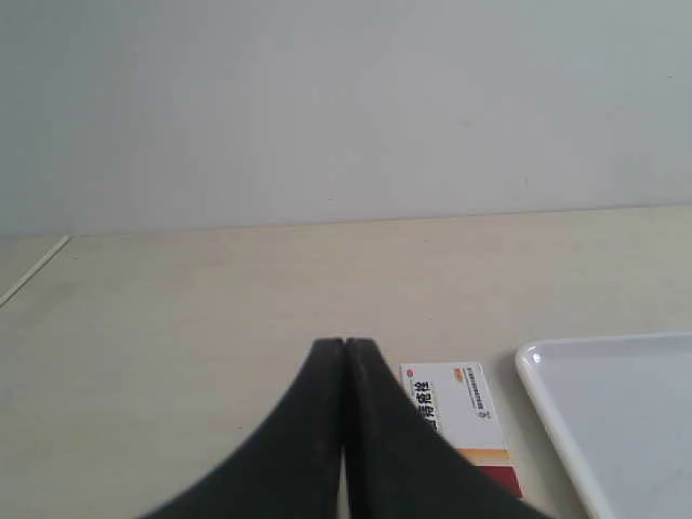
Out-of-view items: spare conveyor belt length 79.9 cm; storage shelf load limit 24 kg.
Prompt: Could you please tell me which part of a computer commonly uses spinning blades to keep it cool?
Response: The cooling fan.

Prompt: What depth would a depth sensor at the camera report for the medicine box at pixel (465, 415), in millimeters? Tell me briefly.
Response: 383 millimetres, roughly.

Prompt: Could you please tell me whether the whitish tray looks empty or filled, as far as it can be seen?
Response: It looks empty.

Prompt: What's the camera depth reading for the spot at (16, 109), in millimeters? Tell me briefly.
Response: Estimated at 612 millimetres.

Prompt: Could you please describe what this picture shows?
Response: A dark gripper reaches over a pale wooden-looking surface with a flat white, orange and red package bearing Chinese characters, a whitish tray at the right and a thin pale strip at the left, in front of a plain light wall.

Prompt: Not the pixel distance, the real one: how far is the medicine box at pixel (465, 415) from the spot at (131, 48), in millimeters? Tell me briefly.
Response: About 496 millimetres, straight-line.

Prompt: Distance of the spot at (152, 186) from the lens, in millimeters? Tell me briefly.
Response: Looks like 665 millimetres.

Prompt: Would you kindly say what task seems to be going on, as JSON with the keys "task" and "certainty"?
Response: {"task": "possibly picking up the flat package and placing it in the tray", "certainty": "low"}

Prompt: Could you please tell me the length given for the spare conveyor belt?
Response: 79.9 cm

